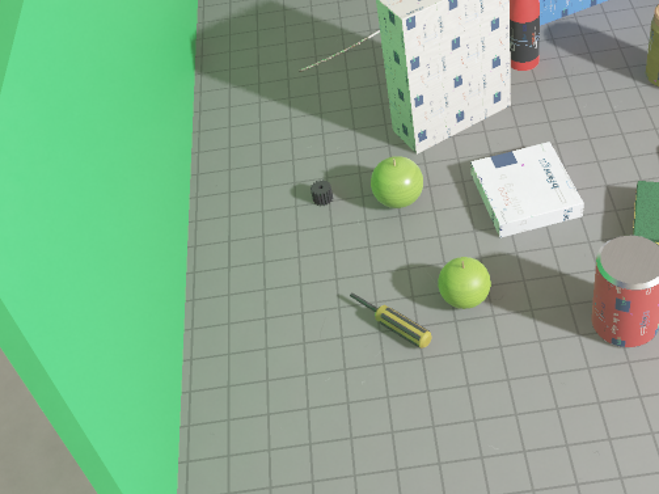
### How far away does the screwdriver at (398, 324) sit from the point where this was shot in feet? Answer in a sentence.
It's about 4 ft away.

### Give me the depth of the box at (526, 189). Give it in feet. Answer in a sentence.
It's roughly 4 ft from the lens.

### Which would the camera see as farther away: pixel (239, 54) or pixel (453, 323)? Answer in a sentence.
Pixel (239, 54) is the more distant one.

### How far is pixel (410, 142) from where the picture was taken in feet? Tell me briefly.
4 ft.

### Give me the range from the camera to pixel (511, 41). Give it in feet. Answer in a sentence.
I'd say 5 ft.

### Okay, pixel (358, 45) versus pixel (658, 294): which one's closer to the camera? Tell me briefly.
Closer: pixel (658, 294)

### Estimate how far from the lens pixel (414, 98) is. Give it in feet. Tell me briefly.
4 ft, roughly.

